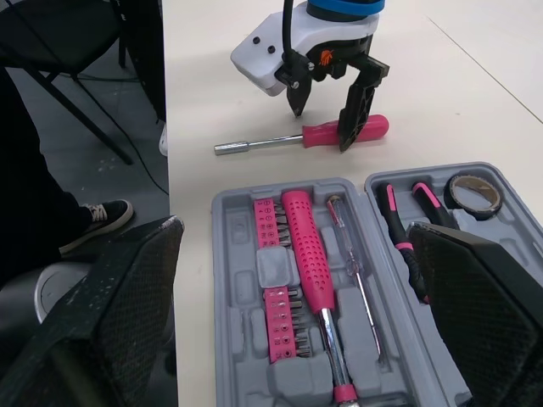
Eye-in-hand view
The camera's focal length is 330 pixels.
dist the hammer located at (304,237) to the surface at (310,218)? Answer in inches. Use a full sentence.

The 3D distance between the hammer located at (304,237) and the surface at (310,218) comes to 0.8 inches.

dist the surface at (357,326) to the surface at (463,39)? Answer in inches. Use a full sentence.

The 3D distance between the surface at (357,326) and the surface at (463,39) comes to 17.4 inches.

dist the surface at (457,185) to the surface at (391,273)? Answer in inches. Use a full sentence.

The 3D distance between the surface at (457,185) and the surface at (391,273) comes to 4.4 inches.

dist the surface at (367,236) to the surface at (327,242)? Answer in inches. Use a full sentence.

The 3D distance between the surface at (367,236) and the surface at (327,242) comes to 1.2 inches.

Less than 5 inches from the camera: is that where the surface at (367,236) is? Write 1 for yes and 0 for no.

0

What distance is the hammer located at (304,237) from the camera at? Answer in inches. Use a full sentence.

The distance between the camera and the hammer located at (304,237) comes out to 9.7 inches.

Say the depth of the surface at (310,218). Answer in inches. Use a full sentence.

Seen from the camera, the surface at (310,218) lies at a depth of 10.2 inches.

